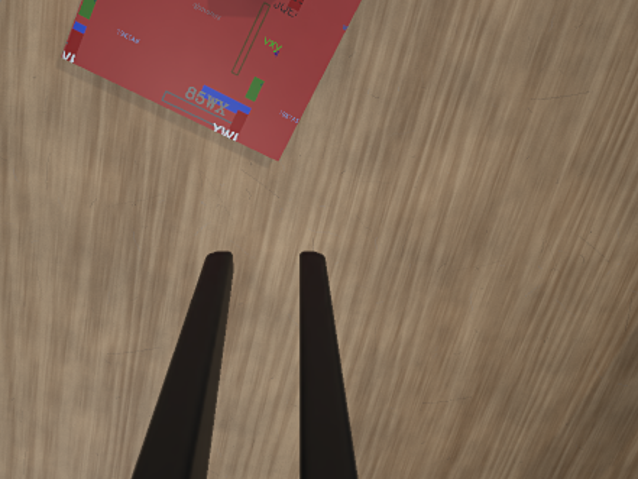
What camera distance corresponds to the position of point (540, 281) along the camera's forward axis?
446 mm

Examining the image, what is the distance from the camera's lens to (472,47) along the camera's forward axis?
0.372 m

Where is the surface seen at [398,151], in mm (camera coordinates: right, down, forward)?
(54, -61, 396)

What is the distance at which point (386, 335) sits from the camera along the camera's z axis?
455 millimetres

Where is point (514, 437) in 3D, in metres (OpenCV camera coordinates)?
(0.165, 0.166, 0.506)

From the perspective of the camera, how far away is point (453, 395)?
0.483 meters

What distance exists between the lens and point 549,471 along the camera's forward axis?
52.3cm

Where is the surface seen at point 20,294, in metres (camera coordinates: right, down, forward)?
(-0.216, 0.039, 0.418)

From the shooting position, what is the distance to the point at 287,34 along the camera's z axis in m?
0.348

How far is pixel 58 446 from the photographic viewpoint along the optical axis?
47.5 cm

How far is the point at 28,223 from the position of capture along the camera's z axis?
0.397 m

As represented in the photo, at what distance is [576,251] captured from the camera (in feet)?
1.436
